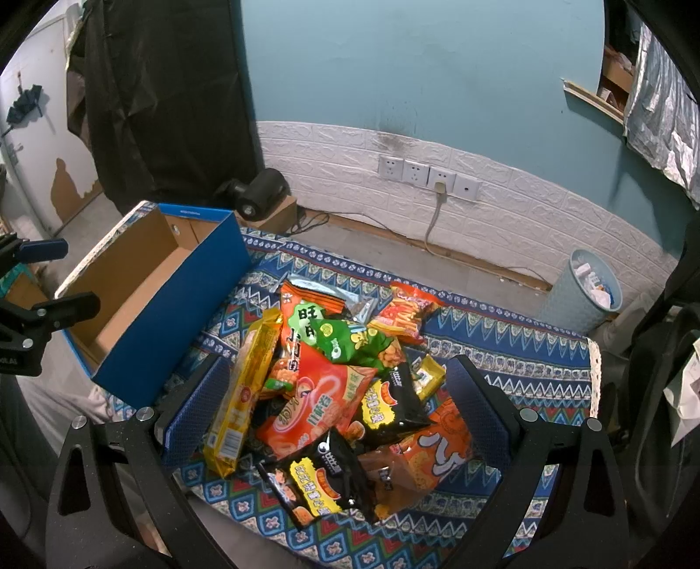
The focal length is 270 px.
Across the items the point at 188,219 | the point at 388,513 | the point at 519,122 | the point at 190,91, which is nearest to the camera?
the point at 388,513

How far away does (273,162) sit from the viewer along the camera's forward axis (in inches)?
39.74

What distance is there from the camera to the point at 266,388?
11.37 inches

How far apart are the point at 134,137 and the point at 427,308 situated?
32.54 inches

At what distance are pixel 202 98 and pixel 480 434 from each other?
3.191 ft

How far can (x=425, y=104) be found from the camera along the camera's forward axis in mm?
615

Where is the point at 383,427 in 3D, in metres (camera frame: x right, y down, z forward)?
(0.042, 0.136, 0.227)

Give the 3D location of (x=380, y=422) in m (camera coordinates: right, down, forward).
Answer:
(0.039, 0.131, 0.229)

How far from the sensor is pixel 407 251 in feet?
3.229

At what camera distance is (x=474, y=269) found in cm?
91.7

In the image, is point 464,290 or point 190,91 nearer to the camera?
point 190,91

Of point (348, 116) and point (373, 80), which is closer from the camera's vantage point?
point (373, 80)

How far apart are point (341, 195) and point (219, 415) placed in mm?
899

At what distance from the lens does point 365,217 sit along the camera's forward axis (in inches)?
40.33

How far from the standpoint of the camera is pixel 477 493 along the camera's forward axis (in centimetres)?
22.0

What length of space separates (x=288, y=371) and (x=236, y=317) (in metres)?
0.122

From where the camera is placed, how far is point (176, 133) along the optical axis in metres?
0.619

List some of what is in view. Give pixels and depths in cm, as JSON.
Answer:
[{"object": "box", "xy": [145, 289], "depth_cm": 42.9}]
